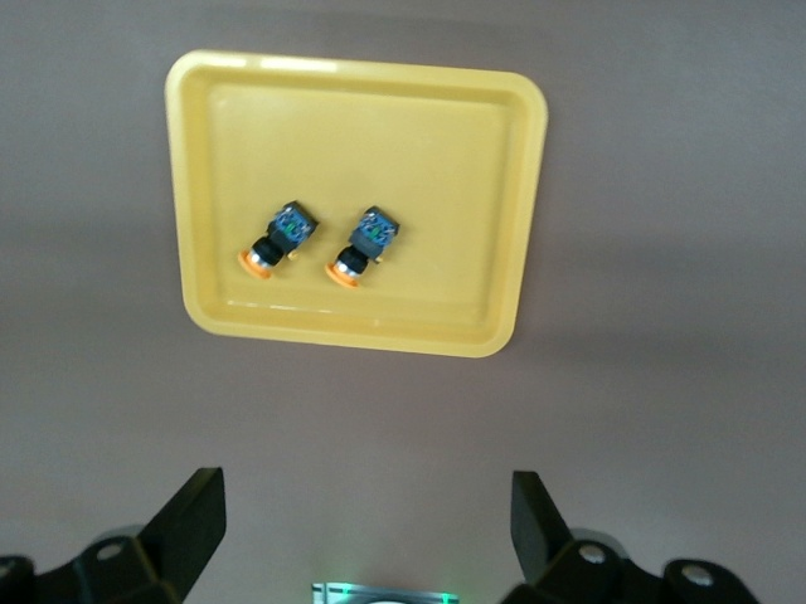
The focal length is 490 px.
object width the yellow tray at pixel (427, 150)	33.2 cm
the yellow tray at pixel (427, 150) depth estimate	45.4 cm
